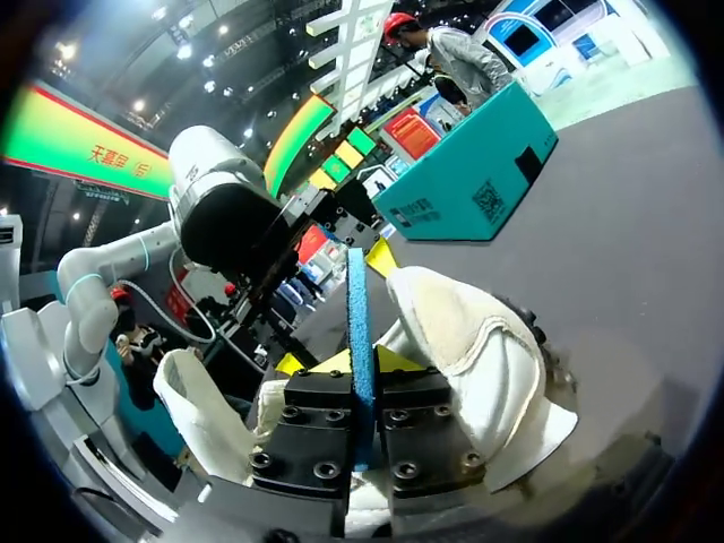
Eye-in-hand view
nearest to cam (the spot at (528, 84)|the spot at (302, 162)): spot at (528, 84)
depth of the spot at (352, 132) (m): 6.80
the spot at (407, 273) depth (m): 0.10
